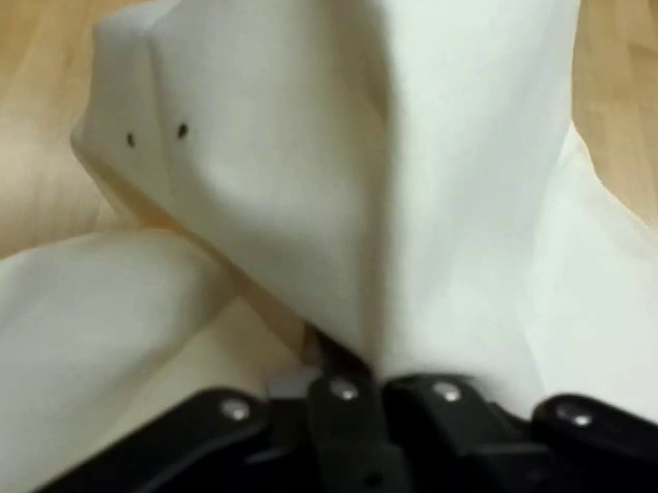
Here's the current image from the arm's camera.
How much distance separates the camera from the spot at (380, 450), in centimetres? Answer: approx. 10.3 centimetres
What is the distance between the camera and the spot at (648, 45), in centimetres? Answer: approx. 54.4 centimetres
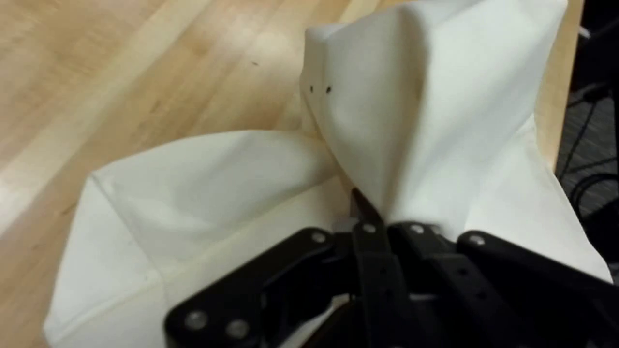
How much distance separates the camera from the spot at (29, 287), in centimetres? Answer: approx. 21.8 centimetres
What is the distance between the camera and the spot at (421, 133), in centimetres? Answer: approx. 13.3 centimetres
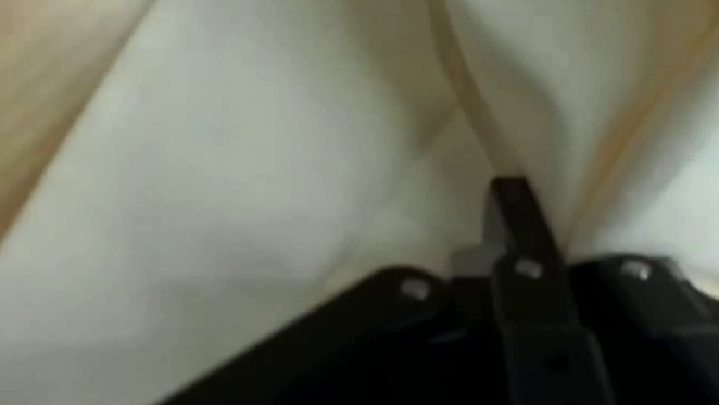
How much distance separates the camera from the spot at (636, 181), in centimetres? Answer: approx. 13.8 centimetres
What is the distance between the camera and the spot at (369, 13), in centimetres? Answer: approx. 17.4 centimetres
